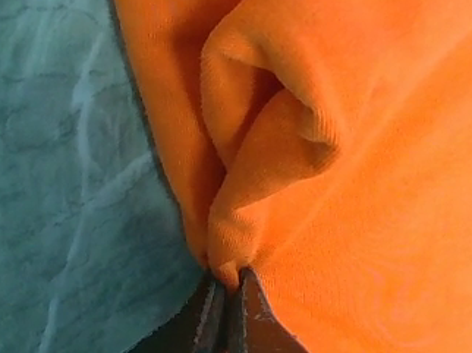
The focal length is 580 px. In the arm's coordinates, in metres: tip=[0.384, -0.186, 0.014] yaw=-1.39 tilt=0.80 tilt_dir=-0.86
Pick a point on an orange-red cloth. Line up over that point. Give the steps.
Orange-red cloth: pixel (381, 47)
Where the gripper would land: (218, 271)
Error right in the picture ≈ 0.015 m
Error up in the picture ≈ 0.062 m
Picture right, in the arm's axes = (cos(yaw), sin(yaw)) = (cos(-1.39), sin(-1.39)) = (0.180, -0.984)
Picture up, in the arm's axes = (-sin(yaw), cos(yaw)) = (0.984, 0.180)
Move = error right × picture right + error up × picture up = 0.015 × (0.180, -0.984) + 0.062 × (0.984, 0.180) = (0.064, -0.004) m
Target = tip + move = (0.384, -0.186) + (0.064, -0.004) = (0.448, -0.190) m
Length of the move = √(0.064² + (-0.004)²) = 0.064 m
Lined up to begin with (within 0.02 m)? 0.064 ≥ 0.02, so no
